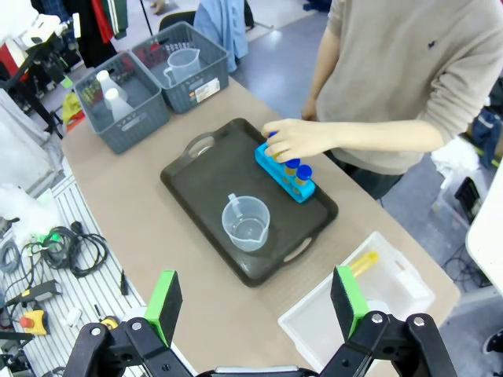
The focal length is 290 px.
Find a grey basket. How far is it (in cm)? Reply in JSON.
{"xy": [184, 96], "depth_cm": 78.3}
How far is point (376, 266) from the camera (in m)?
0.615
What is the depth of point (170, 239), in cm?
67.8
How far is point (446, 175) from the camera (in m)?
1.657
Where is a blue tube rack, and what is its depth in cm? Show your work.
Pixel: (301, 192)
Opposite edges: (259, 146), (309, 196)
Span in pixels = √((309 − 259)² + (196 − 146)²) = 71 px
Actual span ≈ 17.4 cm
Distance = focal length × actual span ÷ span in pixels = 290 × 17.4 ÷ 71 = 71.1 cm
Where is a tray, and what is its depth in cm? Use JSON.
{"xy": [217, 166], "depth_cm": 75.0}
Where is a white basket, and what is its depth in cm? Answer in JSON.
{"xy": [391, 282], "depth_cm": 59.3}
